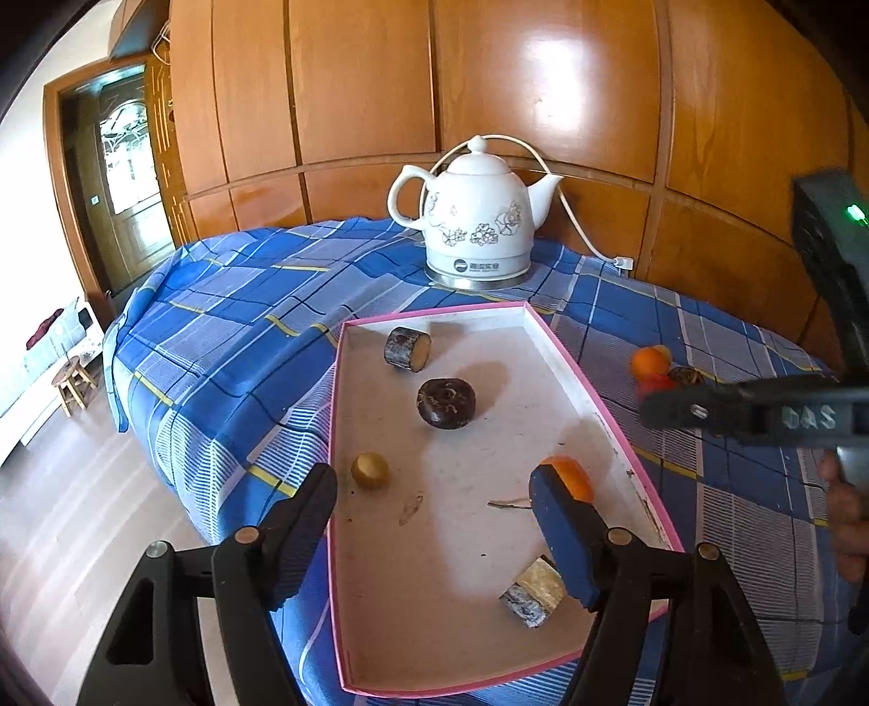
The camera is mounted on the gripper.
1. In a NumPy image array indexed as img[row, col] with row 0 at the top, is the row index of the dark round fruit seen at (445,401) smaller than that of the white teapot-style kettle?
No
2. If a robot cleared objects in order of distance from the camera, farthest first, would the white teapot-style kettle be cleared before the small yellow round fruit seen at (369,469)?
Yes
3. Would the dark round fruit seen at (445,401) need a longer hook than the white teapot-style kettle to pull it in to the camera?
No
